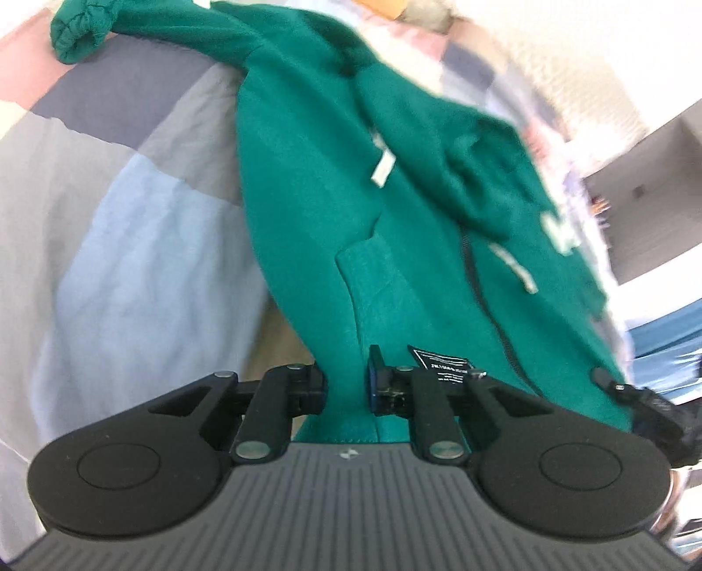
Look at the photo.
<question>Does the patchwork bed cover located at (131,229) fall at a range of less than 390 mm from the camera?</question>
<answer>Yes.</answer>
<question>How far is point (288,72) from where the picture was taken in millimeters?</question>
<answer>315</answer>
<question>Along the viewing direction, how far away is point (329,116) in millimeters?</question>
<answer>327</answer>
